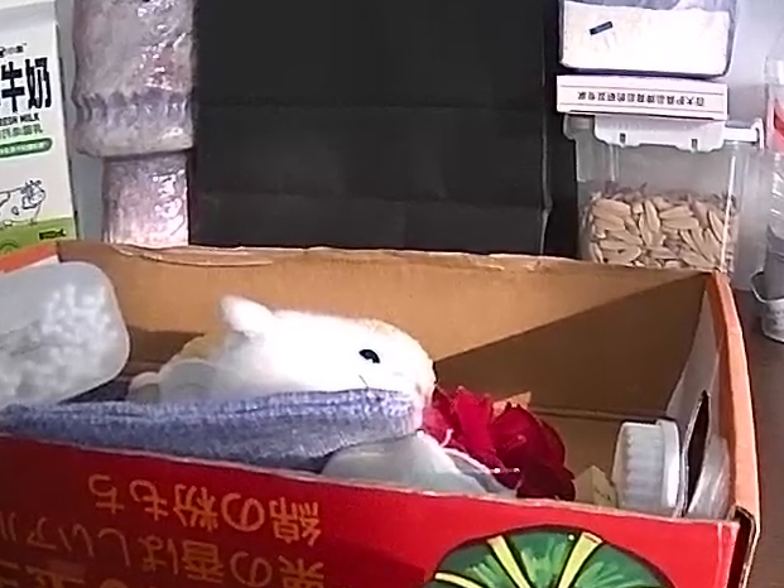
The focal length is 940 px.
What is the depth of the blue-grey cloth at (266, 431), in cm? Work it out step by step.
Real span ≈ 8.8 cm
Edges: (52, 441), (421, 425)
Span in pixels = √((421 − 52)² + (441 − 425)²) = 369 px
Depth = focal length × real span ÷ span in pixels = 940 × 8.8 ÷ 369 = 22.4 cm
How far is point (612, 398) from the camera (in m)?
0.402
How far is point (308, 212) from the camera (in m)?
0.631
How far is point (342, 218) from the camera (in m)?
0.622
